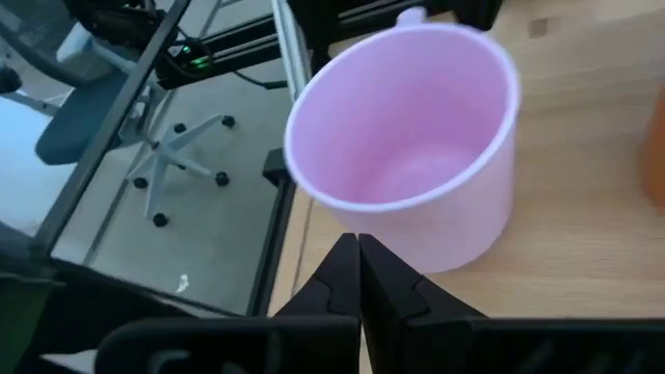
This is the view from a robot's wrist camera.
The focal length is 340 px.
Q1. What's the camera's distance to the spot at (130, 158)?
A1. 2.13 metres

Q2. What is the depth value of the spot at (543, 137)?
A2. 0.19 metres

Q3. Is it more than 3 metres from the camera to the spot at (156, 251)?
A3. no

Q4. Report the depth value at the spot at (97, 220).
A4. 1.96 metres

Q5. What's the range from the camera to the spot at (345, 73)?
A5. 0.15 metres

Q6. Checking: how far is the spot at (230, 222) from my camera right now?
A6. 1.49 metres

